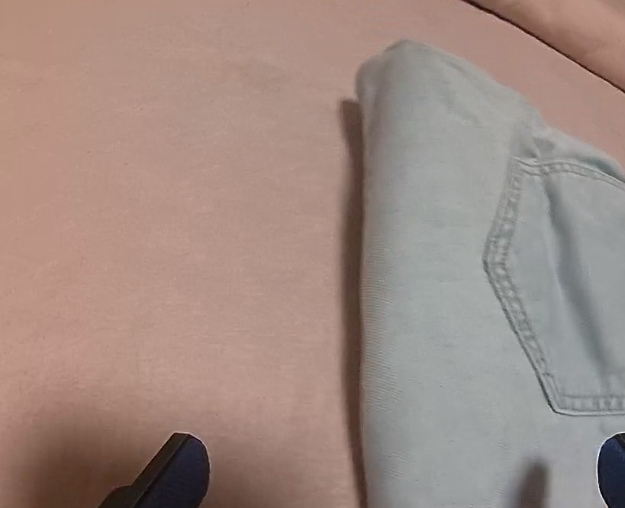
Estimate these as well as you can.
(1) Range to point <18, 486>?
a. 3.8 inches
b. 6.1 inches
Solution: a
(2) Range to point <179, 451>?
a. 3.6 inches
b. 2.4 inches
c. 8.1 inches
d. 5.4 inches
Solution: a
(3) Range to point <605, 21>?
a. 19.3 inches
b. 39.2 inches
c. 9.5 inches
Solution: a
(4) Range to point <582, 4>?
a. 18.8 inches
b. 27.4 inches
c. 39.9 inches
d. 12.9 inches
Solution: a
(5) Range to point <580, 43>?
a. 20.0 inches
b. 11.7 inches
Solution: a
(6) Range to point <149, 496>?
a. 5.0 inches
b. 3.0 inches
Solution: b
